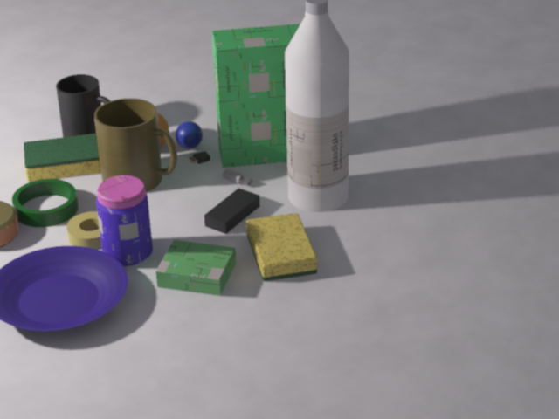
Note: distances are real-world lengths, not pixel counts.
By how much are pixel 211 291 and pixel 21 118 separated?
1.932ft

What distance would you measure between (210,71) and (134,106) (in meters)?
0.335

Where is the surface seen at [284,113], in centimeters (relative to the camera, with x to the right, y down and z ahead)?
(0.7, -14.3, 187.5)

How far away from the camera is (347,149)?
1781 mm

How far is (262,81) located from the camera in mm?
1840

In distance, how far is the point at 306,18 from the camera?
5.508 feet

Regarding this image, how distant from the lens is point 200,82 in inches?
84.50

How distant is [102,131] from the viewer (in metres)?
1.809

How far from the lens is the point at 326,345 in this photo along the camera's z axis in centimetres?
155.8

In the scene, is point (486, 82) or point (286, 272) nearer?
point (286, 272)

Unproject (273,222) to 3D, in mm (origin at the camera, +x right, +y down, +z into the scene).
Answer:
(-8, 18, 1740)

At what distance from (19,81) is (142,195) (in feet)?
1.975

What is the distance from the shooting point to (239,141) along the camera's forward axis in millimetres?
1891

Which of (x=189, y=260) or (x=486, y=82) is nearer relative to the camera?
(x=189, y=260)

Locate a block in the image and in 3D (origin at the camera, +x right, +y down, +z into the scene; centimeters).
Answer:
(231, 210), at (-6.7, 0.2, 177.9)

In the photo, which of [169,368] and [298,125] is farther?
[298,125]

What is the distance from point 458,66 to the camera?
7.128 ft

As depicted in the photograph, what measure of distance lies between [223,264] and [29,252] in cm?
26.7
